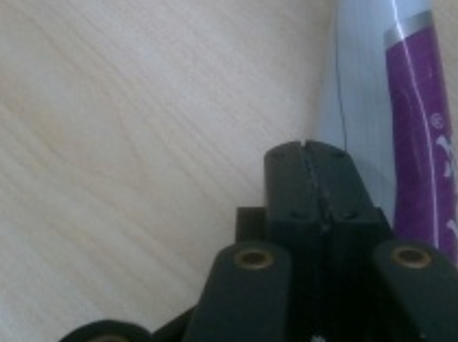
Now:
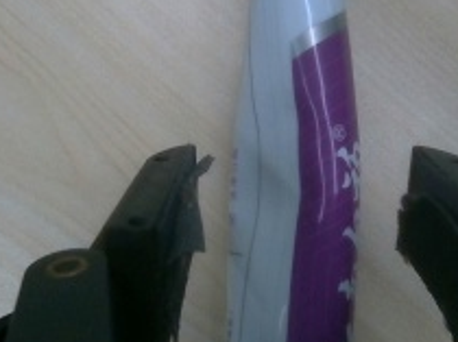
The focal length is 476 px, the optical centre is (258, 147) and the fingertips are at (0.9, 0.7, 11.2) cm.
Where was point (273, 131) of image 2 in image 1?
[363, 126]
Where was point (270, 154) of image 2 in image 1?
[360, 148]
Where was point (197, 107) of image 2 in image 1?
[269, 113]
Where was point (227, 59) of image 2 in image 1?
[299, 69]
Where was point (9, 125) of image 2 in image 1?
[79, 126]
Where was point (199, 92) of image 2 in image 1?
[271, 99]
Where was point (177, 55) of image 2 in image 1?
[250, 65]
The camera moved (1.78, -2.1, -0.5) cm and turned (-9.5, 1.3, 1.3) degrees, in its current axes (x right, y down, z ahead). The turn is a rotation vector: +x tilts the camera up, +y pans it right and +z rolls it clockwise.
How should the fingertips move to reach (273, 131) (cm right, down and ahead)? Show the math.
In image 1: (363, 126)
Lens distortion: small
With the camera's turn undone = (363, 126) rotated by (9.5, -1.3, -1.3) degrees = (352, 44)
Shift in y = 44 − 131 = -87 px
Pixels from centre = 44 − 147 = -103 px
Depth = (focal length × move down − pixels from centre × move ahead) / shift = (476 × (-2.1) − (-103) × (-0.5)) / (-87) = (-999.6 − 51.5) / (-87) = -1051.1 / (-87) = 12.1 cm
Right of the camera = (x − centre x) × depth / focal length = (273 − 258) × 12.1 / 476 = 0.4 cm
Down from the camera = (y − centre y) × depth / focal length = (131 − 147) × 12.1 / 476 = -0.4 cm
From the fingertips = (right, down, depth) − fingertips = (0.4, -0.4, 12.1) − (0.9, 0.7, 11.2) = (-0.5, -1.1, 0.9) cm
If I closed now, would that point be between the fingertips? maybe
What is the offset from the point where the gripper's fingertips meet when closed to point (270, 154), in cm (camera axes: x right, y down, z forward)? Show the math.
In image 1: (360, 148)
Lens distortion: small
With the camera's turn undone = (360, 148) rotated by (9.5, -1.3, -1.3) degrees = (349, 66)
Shift in y = 66 − 154 = -88 px
Pixels from centre = 66 − 147 = -81 px
Depth = (focal length × move down − pixels from centre × move ahead) / shift = (476 × (-2.1) − (-81) × (-0.5)) / (-88) = (-999.6 − 40.5) / (-88) = -1040.1 / (-88) = 11.8 cm
Right of the camera = (x − centre x) × depth / focal length = (270 − 258) × 11.8 / 476 = 0.3 cm
Down from the camera = (y − centre y) × depth / focal length = (154 − 147) × 11.8 / 476 = 0.2 cm
From the fingertips = (right, down, depth) − fingertips = (0.3, 0.2, 11.8) − (0.9, 0.7, 11.2) = (-0.6, -0.5, 0.6) cm
If I closed now, would that point be between the fingertips? maybe
